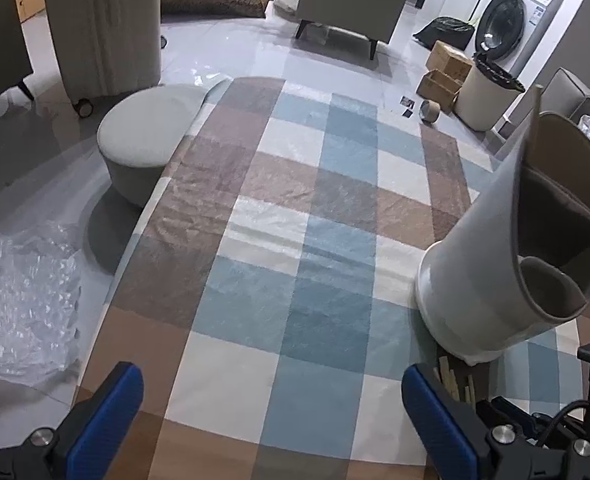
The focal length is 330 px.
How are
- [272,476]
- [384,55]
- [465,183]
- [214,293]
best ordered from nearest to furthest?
[272,476] → [214,293] → [465,183] → [384,55]

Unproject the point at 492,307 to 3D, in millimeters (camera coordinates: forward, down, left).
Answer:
(183, 39, -129)

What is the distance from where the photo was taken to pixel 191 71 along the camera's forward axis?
102.3cm

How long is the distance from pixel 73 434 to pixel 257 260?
199 mm

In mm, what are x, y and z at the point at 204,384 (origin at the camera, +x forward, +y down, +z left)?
(194, 93, 59)

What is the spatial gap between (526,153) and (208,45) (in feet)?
4.419

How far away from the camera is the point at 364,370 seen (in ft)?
0.732

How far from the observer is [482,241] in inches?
7.28

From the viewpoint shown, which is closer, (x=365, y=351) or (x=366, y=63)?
(x=365, y=351)

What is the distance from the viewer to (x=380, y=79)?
1259 mm

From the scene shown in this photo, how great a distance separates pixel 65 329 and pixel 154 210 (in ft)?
1.374

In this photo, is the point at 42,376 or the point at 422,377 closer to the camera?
the point at 422,377

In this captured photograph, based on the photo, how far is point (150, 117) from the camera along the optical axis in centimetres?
56.6

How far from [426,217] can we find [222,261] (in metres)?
0.212

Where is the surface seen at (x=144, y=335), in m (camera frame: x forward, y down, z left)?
(0.202, 0.063, 0.103)

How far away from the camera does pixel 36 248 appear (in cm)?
54.3

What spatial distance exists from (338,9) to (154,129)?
111.1 cm

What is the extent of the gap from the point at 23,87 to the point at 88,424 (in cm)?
124.9

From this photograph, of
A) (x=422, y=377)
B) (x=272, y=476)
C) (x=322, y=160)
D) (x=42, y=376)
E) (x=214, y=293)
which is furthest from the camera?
(x=42, y=376)

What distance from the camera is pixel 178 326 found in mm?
211

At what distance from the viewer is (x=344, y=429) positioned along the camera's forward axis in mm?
196

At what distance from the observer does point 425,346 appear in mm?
244

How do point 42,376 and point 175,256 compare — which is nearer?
point 175,256
